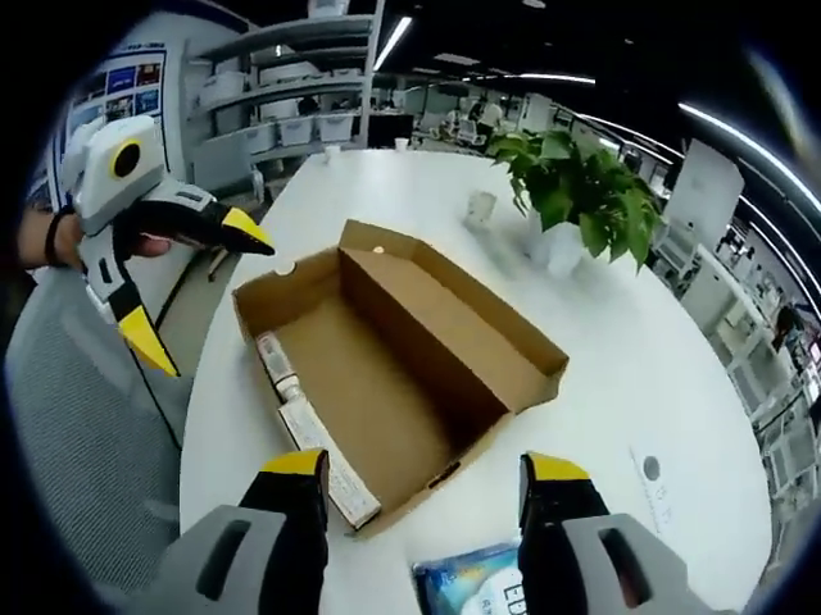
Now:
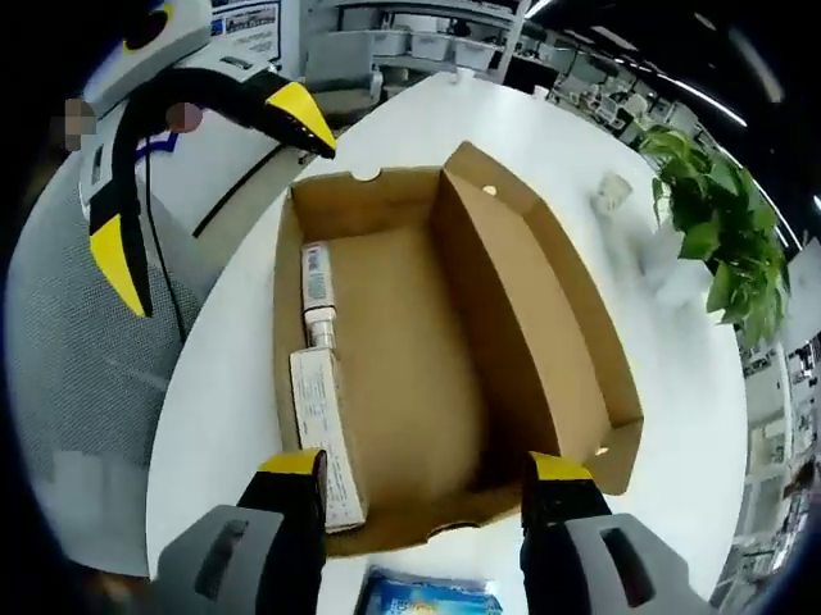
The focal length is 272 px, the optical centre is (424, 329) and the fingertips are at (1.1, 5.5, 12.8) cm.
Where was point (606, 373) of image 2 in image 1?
[523, 344]
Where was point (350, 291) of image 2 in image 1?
[304, 360]
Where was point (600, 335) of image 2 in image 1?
[508, 322]
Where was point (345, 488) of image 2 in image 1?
[356, 485]
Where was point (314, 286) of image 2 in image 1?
[276, 364]
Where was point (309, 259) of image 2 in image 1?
[265, 346]
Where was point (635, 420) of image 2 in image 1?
[563, 362]
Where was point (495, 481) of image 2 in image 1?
[464, 445]
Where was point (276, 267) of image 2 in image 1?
[245, 352]
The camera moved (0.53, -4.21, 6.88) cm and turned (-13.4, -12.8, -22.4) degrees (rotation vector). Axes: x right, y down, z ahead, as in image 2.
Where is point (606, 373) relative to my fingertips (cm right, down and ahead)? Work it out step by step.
Same point in image 1: (523, 344)
Lens distortion: too large to triangulate
Depth by eye ≈ 24.2 cm
Right of the camera ≈ 19.5 cm
Down from the camera ≈ 4.7 cm
From the fingertips = (right, down, depth) − fingertips = (19.5, 4.7, 24.2) − (1.1, 5.5, 12.8) = (18.4, -0.8, 11.4) cm
Would the fingertips close on that exact spot? no
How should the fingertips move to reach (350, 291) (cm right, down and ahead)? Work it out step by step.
Same point in image 1: (304, 360)
Lens distortion: too large to triangulate
Depth by eye ≈ 25.8 cm
Right of the camera ≈ -7.2 cm
Down from the camera ≈ -3.8 cm
From the fingertips = (right, down, depth) − fingertips = (-7.2, -3.8, 25.8) − (1.1, 5.5, 12.8) = (-8.3, -9.3, 13.0) cm
Would the fingertips close on that exact spot? no
